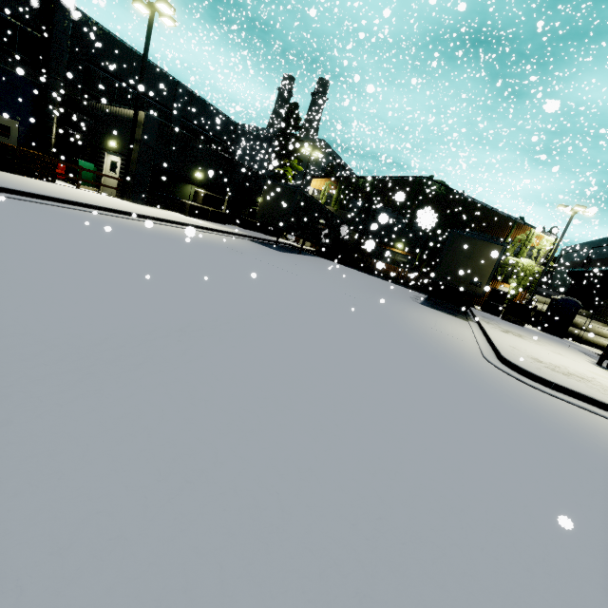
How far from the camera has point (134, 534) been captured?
5.74 ft

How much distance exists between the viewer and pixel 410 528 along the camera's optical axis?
7.82 feet

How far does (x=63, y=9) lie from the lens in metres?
17.5

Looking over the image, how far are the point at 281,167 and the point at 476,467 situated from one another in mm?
37385

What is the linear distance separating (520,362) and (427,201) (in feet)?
82.6

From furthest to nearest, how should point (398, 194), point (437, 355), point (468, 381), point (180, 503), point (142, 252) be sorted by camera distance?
1. point (142, 252)
2. point (437, 355)
3. point (468, 381)
4. point (398, 194)
5. point (180, 503)

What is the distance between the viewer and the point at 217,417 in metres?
2.91

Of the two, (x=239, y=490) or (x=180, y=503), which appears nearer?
(x=180, y=503)

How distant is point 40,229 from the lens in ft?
24.0

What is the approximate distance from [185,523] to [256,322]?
402cm

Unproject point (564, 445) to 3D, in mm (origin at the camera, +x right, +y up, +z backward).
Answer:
(4125, -2231, -4809)

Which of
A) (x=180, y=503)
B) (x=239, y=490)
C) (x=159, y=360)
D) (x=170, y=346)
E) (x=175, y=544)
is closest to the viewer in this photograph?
(x=175, y=544)

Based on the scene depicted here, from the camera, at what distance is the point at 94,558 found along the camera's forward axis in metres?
1.59

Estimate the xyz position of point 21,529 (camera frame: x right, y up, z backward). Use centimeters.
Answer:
(-150, -119, -161)

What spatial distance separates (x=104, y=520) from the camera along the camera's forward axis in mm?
1773

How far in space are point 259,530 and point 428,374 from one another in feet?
16.0

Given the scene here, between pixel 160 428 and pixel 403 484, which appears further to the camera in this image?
pixel 403 484

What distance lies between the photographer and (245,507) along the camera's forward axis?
2.12 m

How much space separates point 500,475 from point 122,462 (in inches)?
151

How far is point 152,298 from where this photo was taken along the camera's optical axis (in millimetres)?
5281

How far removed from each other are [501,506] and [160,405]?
3.40 metres

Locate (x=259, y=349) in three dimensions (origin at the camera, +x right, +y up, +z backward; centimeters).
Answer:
(-68, -69, -467)

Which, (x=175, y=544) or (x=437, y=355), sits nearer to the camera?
(x=175, y=544)
